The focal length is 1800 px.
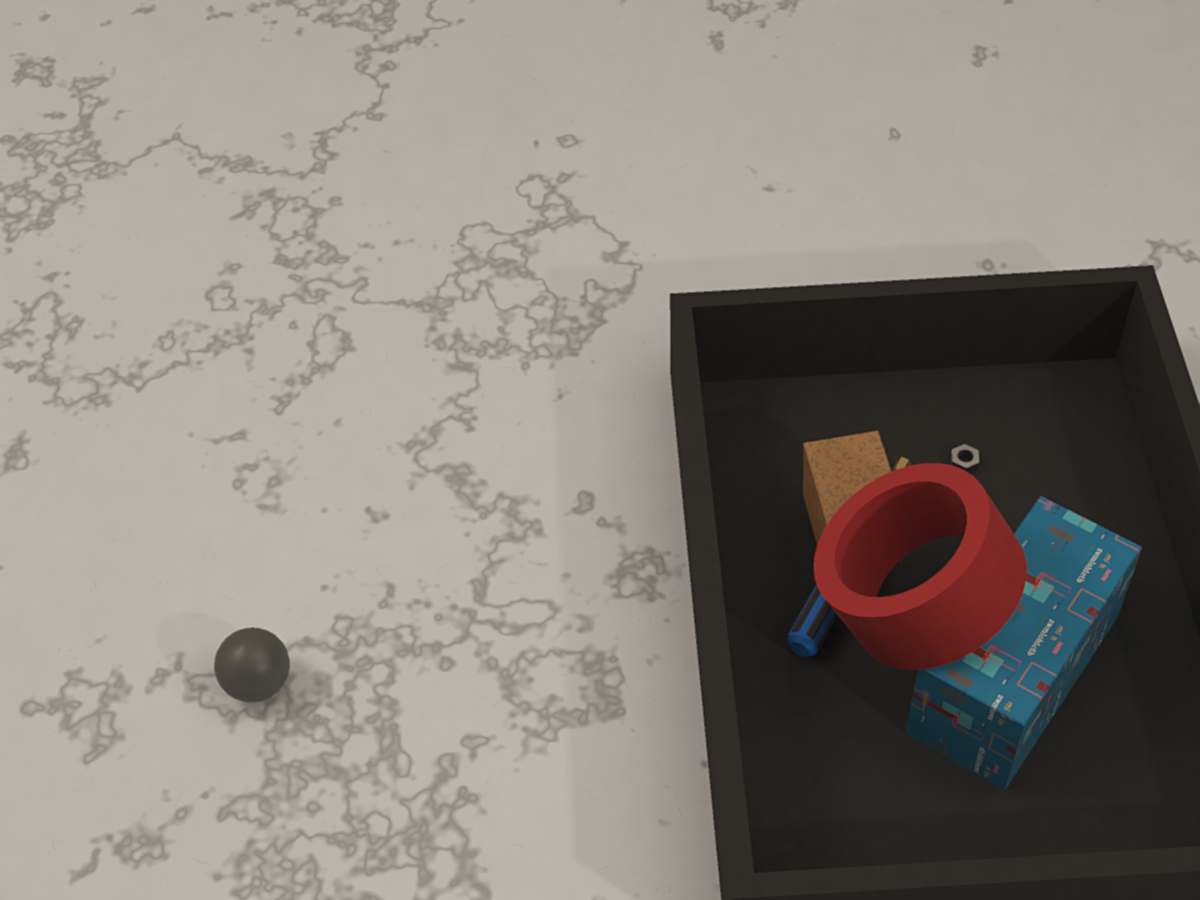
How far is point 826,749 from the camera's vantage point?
996 millimetres

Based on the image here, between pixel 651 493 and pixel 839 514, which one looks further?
pixel 651 493

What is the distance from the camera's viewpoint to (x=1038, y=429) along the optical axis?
1131 mm

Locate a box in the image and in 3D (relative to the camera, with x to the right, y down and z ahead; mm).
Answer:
[1031, 650], at (227, 105, 948)

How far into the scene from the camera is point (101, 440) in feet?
3.787

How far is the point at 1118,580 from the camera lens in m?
0.974

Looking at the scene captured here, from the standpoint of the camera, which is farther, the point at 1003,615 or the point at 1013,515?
the point at 1013,515

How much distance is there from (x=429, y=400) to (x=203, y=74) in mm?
382

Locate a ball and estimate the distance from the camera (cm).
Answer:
(251, 664), 100.0 cm

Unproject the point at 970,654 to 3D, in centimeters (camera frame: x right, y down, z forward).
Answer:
(19.5, 10.7, 94.8)

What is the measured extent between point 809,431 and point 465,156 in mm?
351

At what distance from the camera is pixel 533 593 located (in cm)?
107.0

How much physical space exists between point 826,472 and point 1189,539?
215 millimetres

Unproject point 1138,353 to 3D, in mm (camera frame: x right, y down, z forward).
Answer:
(333, -60, 1116)

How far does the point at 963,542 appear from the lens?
3.009 ft

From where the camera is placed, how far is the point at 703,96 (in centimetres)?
134.1

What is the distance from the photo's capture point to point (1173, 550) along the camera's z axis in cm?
107.0

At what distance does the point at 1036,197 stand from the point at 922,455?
25.3 cm

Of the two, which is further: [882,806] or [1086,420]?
[1086,420]
